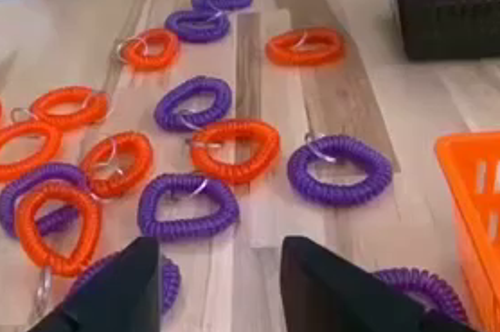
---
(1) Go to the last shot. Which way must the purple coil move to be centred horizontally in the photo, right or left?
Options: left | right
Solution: right
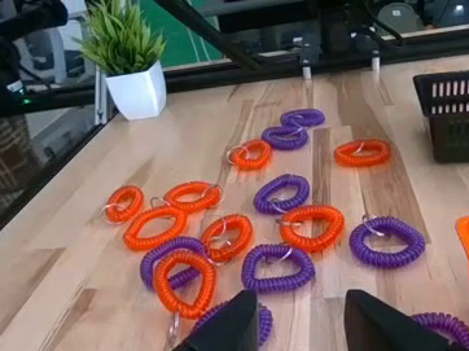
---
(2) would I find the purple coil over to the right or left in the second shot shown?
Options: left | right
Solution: right
